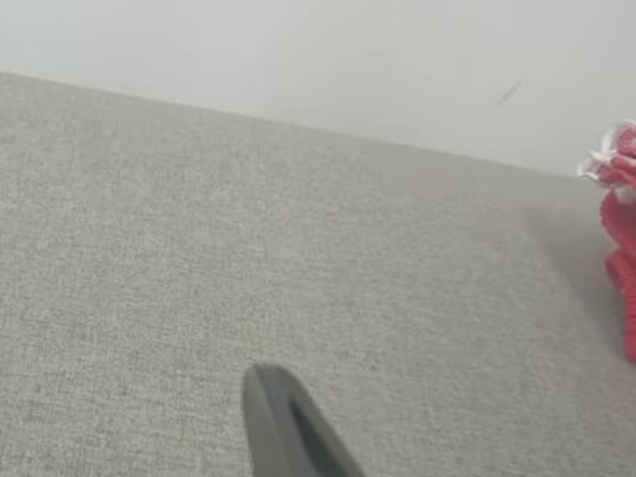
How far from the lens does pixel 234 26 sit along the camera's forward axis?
0.656 meters

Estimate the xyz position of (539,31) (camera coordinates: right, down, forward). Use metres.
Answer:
(0.161, -0.154, 0.696)

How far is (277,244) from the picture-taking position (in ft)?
1.142

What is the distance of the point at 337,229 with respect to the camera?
37.7 centimetres

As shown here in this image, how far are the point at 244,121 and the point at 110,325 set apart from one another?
23.1 cm

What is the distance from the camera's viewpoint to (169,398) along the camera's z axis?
252 mm

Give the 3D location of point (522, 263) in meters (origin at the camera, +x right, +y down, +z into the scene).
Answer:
(0.090, 0.013, 0.399)

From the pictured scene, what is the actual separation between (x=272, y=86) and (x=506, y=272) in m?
0.352

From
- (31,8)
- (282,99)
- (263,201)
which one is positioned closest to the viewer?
(263,201)

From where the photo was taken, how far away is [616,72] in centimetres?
72.1

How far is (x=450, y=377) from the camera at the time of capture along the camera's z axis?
0.998 ft

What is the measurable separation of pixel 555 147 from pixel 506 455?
503 millimetres

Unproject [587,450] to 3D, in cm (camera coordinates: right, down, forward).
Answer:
(9.1, 7.4, 29.4)

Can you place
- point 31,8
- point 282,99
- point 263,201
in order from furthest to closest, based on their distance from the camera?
point 282,99, point 31,8, point 263,201

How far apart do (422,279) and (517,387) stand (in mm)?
66

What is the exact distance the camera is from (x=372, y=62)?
688mm

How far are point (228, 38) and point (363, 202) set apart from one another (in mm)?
301

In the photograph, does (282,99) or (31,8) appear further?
(282,99)

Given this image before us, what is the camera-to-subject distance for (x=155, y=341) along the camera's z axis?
0.272 m

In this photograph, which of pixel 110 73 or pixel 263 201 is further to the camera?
pixel 110 73

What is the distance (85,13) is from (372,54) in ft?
0.759

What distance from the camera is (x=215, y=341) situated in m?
0.281
